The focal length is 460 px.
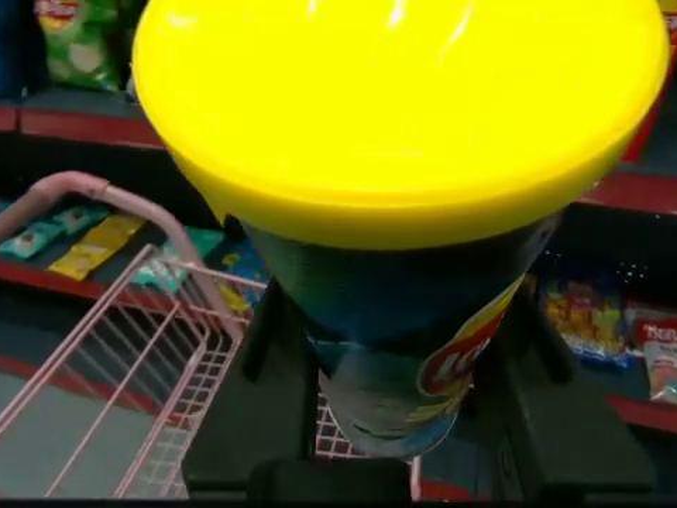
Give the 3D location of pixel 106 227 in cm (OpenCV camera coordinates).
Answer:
(-58.2, -6.5, 117.1)

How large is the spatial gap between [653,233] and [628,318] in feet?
0.573

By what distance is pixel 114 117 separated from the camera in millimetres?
761

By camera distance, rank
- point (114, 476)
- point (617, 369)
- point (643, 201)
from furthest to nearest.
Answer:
point (114, 476)
point (617, 369)
point (643, 201)

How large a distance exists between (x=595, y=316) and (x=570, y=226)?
0.185m

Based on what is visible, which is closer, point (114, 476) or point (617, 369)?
point (617, 369)

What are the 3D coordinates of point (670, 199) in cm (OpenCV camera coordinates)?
(38.4, -6.3, 51.3)

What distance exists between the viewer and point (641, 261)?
91.2 cm

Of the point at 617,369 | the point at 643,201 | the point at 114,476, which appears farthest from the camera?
the point at 114,476

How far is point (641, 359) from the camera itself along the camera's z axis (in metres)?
0.795

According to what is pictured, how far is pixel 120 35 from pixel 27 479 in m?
1.203

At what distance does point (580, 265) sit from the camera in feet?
3.128

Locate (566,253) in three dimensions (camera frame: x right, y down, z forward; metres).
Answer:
(0.484, -0.001, 0.952)

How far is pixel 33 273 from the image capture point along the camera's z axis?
3.623 ft

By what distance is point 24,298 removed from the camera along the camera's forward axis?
164.3 cm

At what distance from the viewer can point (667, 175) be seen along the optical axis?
1.665 ft

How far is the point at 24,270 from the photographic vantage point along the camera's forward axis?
1.108 metres

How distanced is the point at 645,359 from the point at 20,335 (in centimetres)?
179.9

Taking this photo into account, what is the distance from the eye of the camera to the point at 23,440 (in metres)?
1.372

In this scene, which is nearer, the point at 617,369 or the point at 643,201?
the point at 643,201

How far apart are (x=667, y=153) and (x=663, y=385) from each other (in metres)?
0.426

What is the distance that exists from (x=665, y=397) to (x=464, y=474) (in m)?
0.502

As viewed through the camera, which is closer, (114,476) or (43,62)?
(43,62)
